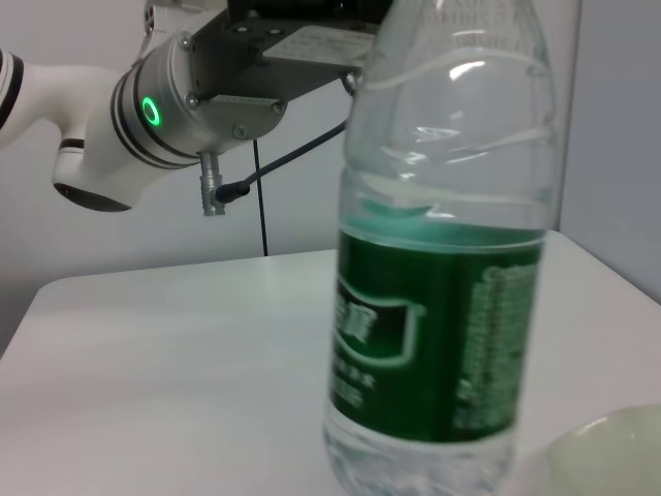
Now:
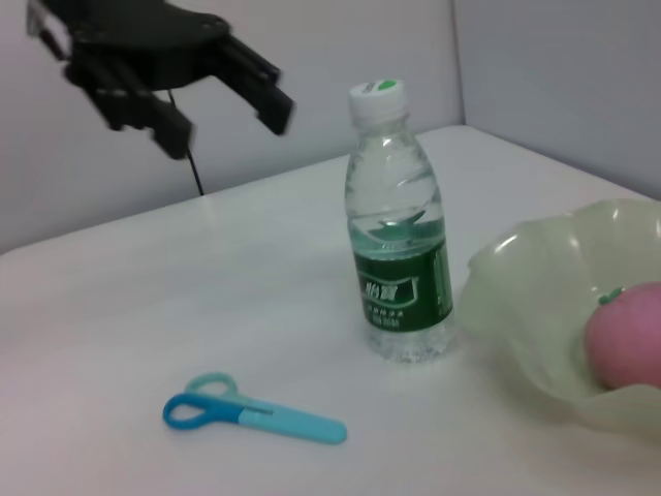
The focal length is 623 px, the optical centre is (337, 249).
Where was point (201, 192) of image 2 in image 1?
[266, 253]
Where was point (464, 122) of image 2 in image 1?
[558, 229]
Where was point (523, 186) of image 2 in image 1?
[618, 327]
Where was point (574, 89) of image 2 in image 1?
out of view
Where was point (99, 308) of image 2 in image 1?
[134, 374]
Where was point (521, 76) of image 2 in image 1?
[634, 200]
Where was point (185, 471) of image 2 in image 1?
out of view
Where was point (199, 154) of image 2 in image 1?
[272, 212]
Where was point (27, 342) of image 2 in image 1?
[52, 400]
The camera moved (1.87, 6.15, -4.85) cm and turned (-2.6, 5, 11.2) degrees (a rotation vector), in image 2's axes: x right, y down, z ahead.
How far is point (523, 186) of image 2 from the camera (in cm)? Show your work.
Match in image 1: (618, 327)
Lens distortion: small
Corrected for the turn = (618, 327) rotated by (2.6, -5, -11.2) degrees = (561, 248)
Shift in y = 248 - 186 = 62 px
Pixels from centre = 248 - 249 = -1 px
Depth = (focal length * move down - pixels from centre * move ahead) / shift = (623 * 6.15 - (-1) * (-4.85)) / 62 = (3831.45 - 4.85) / 62 = 3826.6 / 62 = 61.7 cm
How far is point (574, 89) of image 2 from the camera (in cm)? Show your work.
Match in image 1: out of view, so can't triangulate
Estimated depth ≈ 61.7 cm
